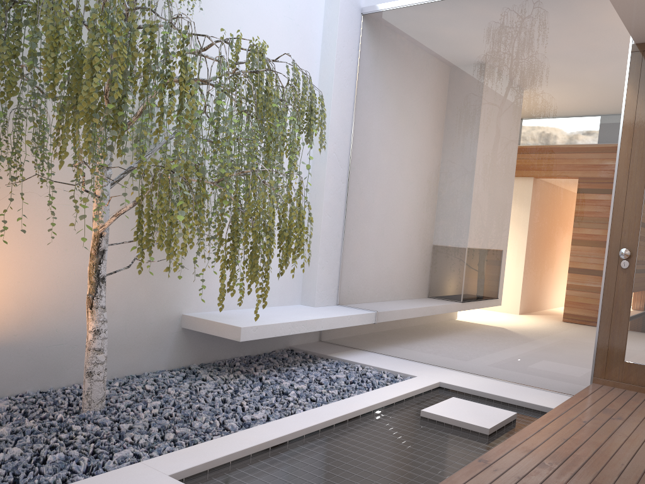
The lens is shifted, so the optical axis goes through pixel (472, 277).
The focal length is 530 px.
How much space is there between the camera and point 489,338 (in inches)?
172

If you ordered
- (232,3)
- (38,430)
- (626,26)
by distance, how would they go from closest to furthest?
(38,430), (626,26), (232,3)

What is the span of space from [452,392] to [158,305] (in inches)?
88.8

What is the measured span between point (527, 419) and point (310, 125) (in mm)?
2399

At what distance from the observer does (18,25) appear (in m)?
2.16

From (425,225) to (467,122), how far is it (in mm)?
944

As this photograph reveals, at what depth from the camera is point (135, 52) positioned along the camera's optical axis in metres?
2.04

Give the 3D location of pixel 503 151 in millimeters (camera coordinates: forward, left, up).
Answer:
(4295, -240, 1024)

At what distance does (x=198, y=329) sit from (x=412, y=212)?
195 centimetres

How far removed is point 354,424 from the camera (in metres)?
3.20

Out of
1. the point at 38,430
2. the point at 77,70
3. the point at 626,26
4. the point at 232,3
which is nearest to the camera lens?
the point at 77,70

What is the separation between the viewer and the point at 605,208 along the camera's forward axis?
3.89m

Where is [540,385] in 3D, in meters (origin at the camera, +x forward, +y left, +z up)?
(4.15, -0.56, -0.84)

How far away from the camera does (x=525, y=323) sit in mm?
4212

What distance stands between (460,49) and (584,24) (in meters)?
1.08

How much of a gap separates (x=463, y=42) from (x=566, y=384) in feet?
9.69

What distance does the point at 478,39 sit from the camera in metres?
4.40

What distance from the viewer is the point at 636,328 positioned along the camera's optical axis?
3792 millimetres

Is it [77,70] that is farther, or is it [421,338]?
[421,338]

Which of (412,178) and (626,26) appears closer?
(626,26)

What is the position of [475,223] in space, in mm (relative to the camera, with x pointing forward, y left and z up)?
(4426, -27, 455)

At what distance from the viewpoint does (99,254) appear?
2975 millimetres
